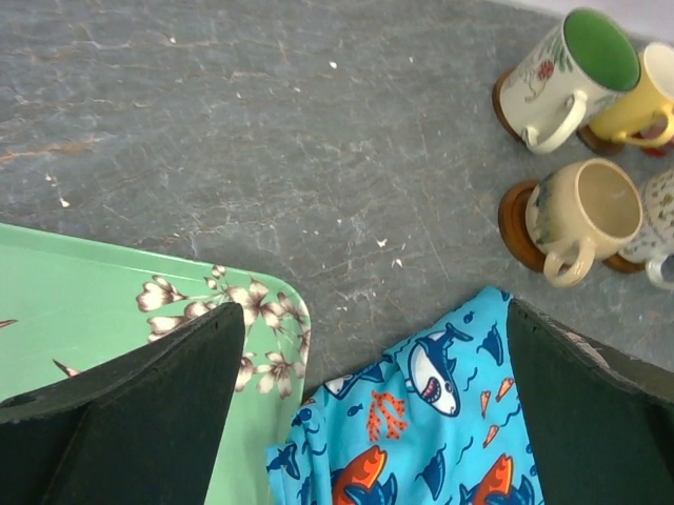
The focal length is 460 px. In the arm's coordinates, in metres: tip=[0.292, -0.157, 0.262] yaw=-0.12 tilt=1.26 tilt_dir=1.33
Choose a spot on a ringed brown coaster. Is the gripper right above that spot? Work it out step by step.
Ringed brown coaster: at (524, 251)
Where the gripper would land: (271, 377)
Error right in the picture ≈ 0.255 m
Error up in the picture ≈ 0.135 m
Picture right, in the arm's axes = (cos(yaw), sin(yaw)) = (cos(-0.12), sin(-0.12)) = (0.993, -0.120)
Picture up, in the arm's axes = (-sin(yaw), cos(yaw)) = (0.120, 0.993)
Move = error right × picture right + error up × picture up = 0.255 × (0.993, -0.120) + 0.135 × (0.120, 0.993) = (0.269, 0.103) m
New position = tip + move = (0.292, -0.157) + (0.269, 0.103) = (0.561, -0.054) m
Length of the move = √(0.269² + 0.103²) = 0.288 m
Lined up (within 0.02 m)? 0.288 ≥ 0.02, so no
